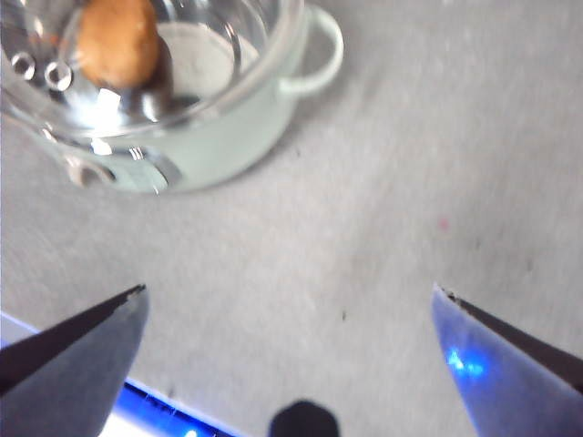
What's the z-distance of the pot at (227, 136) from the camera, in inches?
12.1 inches
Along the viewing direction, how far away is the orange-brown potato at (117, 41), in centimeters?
32.1 centimeters
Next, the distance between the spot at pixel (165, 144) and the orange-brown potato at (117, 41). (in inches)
4.2 inches
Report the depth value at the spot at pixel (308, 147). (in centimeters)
41.9 centimeters
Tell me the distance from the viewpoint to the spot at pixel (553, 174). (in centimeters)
42.5 centimeters
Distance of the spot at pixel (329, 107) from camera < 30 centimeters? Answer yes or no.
no
